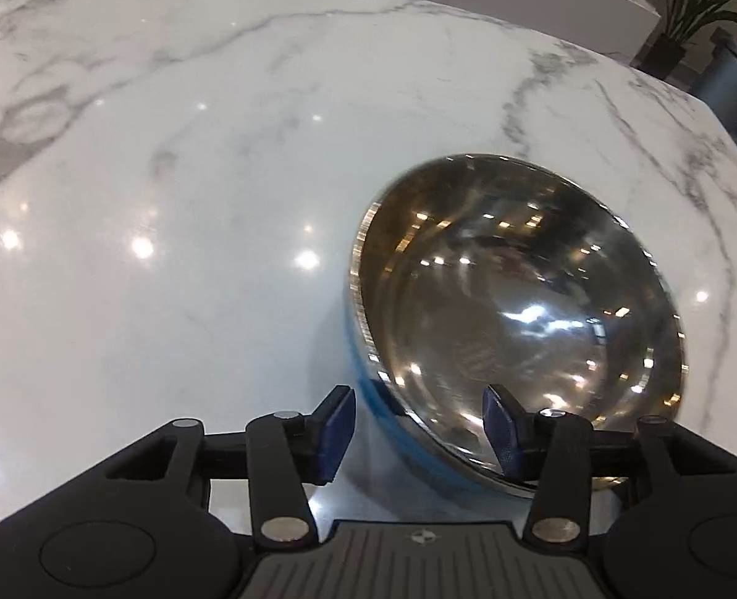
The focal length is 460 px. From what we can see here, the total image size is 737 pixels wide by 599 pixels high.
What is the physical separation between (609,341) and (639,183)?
0.224 meters

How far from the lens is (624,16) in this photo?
1.147 meters

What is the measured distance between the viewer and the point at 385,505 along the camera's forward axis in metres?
0.167

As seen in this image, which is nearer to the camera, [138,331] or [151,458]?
[151,458]

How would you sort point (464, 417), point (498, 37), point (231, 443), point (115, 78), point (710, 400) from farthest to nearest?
point (498, 37)
point (115, 78)
point (710, 400)
point (464, 417)
point (231, 443)

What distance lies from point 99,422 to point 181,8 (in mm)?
330

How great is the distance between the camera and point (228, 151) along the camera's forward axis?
239mm

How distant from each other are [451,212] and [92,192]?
0.182 meters

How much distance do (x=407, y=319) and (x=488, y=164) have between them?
0.228ft

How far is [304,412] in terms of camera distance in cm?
17.9

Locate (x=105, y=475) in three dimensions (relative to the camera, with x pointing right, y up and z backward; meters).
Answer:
(-0.051, -0.033, -0.073)

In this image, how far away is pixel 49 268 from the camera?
0.181 metres

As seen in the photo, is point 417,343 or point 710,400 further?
point 710,400

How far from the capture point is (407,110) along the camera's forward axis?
291 mm

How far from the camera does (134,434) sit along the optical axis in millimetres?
159

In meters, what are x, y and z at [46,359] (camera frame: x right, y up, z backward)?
(-0.140, -0.026, -0.162)

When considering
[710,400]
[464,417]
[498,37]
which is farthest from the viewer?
[498,37]

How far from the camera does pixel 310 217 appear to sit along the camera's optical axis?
22.8cm

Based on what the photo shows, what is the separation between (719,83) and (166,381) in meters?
1.912

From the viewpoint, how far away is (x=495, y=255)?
0.574 feet

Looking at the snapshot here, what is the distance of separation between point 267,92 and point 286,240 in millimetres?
119

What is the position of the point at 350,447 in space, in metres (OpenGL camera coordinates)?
(-0.008, -0.058, -0.176)
